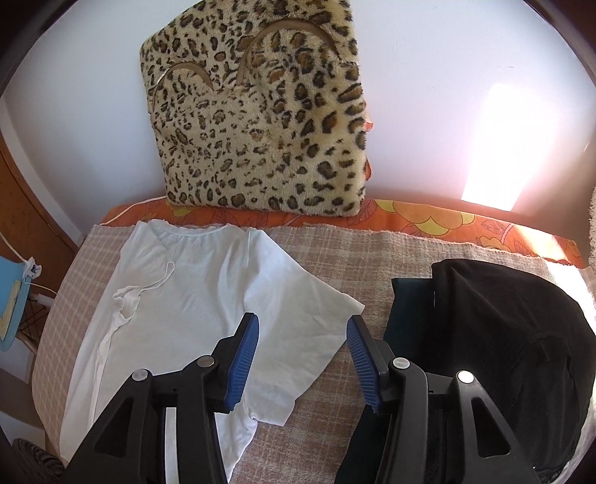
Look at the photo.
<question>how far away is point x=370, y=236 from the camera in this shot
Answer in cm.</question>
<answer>27 centimeters</answer>
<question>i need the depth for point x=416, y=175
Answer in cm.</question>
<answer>35 centimeters</answer>
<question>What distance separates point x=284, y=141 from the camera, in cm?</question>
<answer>27 centimeters</answer>
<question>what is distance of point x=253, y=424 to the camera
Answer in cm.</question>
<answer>16 centimeters</answer>
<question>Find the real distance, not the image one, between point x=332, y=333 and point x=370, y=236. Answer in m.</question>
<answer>0.13 meters</answer>
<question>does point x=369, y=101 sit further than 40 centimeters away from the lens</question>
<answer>no</answer>
